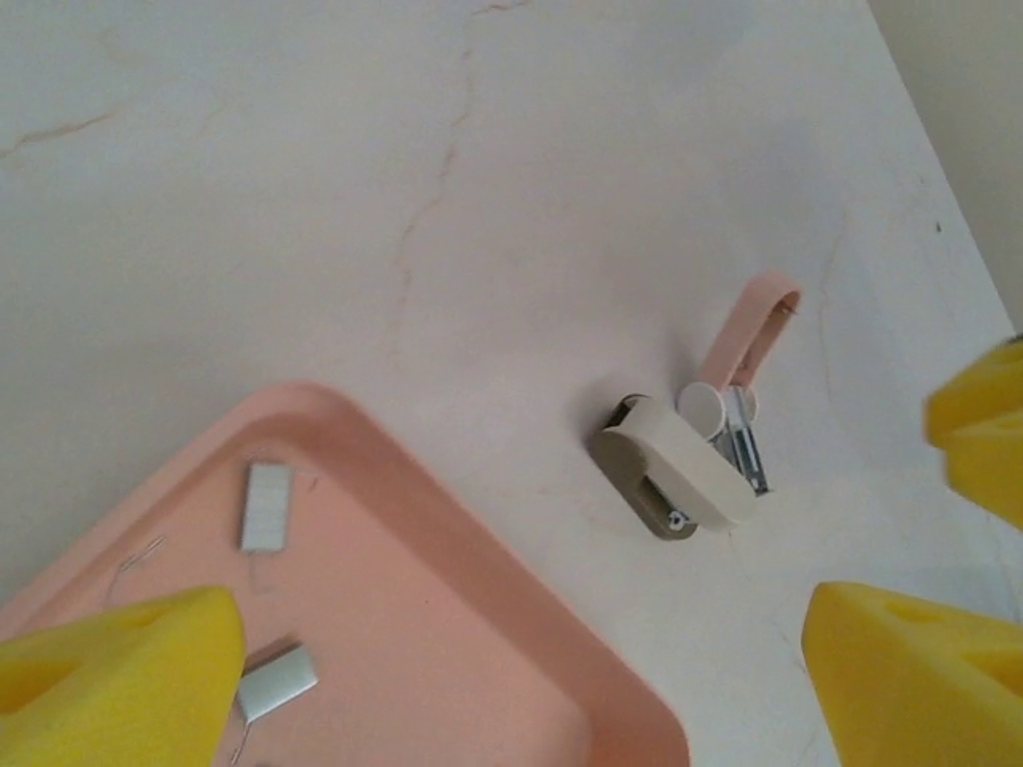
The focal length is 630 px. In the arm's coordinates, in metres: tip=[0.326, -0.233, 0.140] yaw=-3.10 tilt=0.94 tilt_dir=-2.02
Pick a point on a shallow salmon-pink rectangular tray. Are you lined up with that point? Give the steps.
Shallow salmon-pink rectangular tray: at (453, 663)
Where the gripper would land, going straight down: (309, 614)
Error right in the picture: about 0.049 m
Error up in the picture: about -0.016 m
Picture right, in the arm's axes = (cos(yaw), sin(yaw)) = (cos(-3.10), sin(-3.10)) = (-0.999, -0.042)
Picture up, in the arm's axes = (-sin(yaw), cos(yaw)) = (0.042, -0.999)
Move = error right * picture right + error up * picture up = 0.049 * (-0.999, -0.042) + (-0.016) * (0.042, -0.999) = (-0.050, 0.014) m
Target = tip + move = (0.326, -0.233) + (-0.050, 0.014) = (0.276, -0.219) m
Length of the move = sqrt((-0.050)^2 + 0.014^2) = 0.052 m
Lined up (within 0.02 m)? 0.052 >= 0.02, so no
